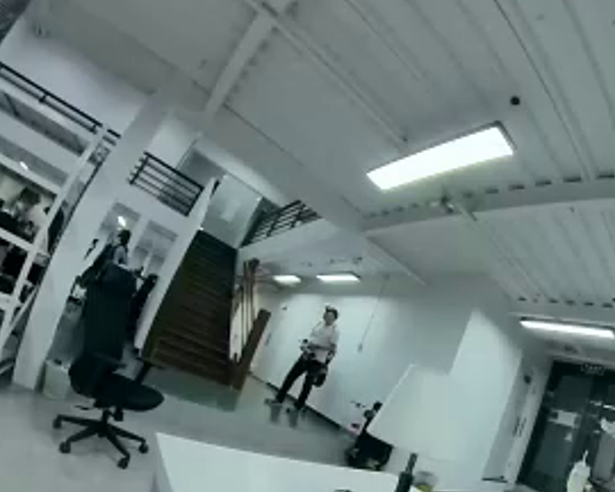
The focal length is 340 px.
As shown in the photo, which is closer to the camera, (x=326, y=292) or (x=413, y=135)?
(x=413, y=135)

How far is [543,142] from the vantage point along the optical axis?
2006mm

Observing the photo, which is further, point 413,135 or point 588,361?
point 588,361

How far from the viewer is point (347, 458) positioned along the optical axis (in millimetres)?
3887

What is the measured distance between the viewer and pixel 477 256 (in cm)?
368.0

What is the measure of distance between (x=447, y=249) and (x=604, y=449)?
2.865 metres

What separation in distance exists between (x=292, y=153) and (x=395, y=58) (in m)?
1.855

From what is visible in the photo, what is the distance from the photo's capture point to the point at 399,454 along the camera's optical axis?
3.427 m

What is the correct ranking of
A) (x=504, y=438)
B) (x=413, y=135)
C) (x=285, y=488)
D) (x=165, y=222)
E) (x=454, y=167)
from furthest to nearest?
(x=165, y=222)
(x=504, y=438)
(x=413, y=135)
(x=454, y=167)
(x=285, y=488)

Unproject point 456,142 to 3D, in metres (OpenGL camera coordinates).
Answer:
(0.801, 0.643, -1.945)

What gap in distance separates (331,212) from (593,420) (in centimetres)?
465.2

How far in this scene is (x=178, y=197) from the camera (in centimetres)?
816.3

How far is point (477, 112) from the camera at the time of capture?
219.5 cm

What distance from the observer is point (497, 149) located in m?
1.791

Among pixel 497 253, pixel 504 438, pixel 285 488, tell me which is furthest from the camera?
pixel 504 438

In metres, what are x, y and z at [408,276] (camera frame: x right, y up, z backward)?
(1.464, -0.418, -5.089)

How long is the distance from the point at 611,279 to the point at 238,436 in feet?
14.190

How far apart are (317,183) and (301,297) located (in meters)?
3.755

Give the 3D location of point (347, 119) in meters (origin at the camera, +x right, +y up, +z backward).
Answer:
(0.279, 1.059, -3.054)

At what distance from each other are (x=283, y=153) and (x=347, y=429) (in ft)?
11.226

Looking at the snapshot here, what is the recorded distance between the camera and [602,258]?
7.941ft

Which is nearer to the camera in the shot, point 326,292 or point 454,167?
point 454,167

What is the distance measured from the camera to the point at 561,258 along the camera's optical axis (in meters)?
2.827
